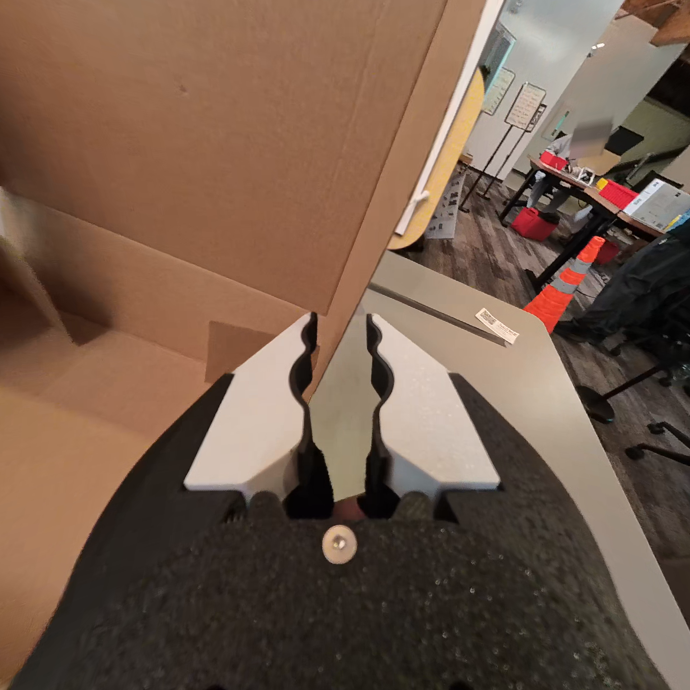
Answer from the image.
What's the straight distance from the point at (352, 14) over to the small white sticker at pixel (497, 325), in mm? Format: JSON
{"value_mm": 566}
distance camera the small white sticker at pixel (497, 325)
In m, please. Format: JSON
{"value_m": 0.587}
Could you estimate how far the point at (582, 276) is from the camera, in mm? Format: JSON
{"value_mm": 1499}
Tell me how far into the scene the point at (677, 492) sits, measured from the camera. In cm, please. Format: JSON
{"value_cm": 144.8}
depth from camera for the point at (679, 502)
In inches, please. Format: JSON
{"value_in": 55.2}
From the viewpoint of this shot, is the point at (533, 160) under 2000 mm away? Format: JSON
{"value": false}
